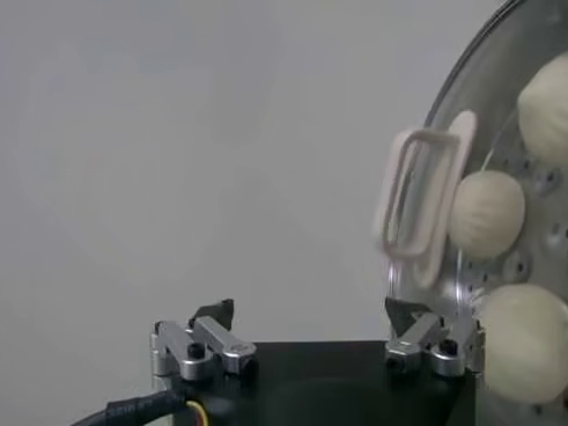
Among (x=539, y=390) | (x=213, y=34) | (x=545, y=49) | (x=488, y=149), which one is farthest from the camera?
(x=213, y=34)

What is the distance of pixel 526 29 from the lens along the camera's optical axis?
283 millimetres

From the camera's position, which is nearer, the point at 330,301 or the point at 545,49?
the point at 545,49

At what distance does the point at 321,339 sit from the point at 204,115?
1.337 ft

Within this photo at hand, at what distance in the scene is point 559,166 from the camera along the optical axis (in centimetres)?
28.2

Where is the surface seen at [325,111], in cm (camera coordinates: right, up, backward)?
(6.5, 15.7, -59.0)

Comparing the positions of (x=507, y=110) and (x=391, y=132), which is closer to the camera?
(x=507, y=110)

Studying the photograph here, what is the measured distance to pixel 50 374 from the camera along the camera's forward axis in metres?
0.621

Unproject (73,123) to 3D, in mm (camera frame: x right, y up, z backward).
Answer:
(-316, 134, -573)

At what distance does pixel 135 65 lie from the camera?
1.847 feet

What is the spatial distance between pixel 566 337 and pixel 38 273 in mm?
669

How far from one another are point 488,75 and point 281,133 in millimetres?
325

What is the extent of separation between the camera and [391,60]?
0.580 meters

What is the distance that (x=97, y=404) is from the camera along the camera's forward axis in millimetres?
629

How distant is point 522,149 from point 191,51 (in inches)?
17.79

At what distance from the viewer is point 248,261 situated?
2.031ft

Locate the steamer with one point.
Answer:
(460, 139)

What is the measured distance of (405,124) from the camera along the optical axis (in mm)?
591
